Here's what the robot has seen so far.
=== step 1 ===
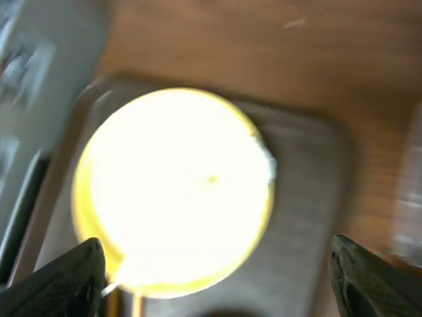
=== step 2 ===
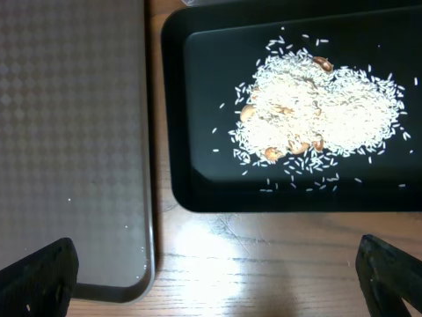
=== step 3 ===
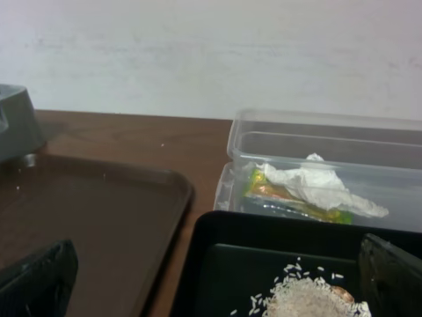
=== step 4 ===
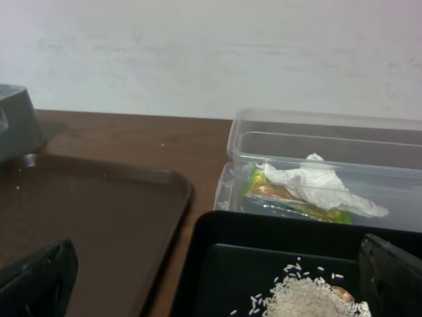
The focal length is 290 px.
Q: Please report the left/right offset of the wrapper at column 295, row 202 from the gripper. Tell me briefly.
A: Best guess: 9.8cm right.
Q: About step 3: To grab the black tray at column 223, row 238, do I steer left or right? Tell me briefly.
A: Hmm, right.
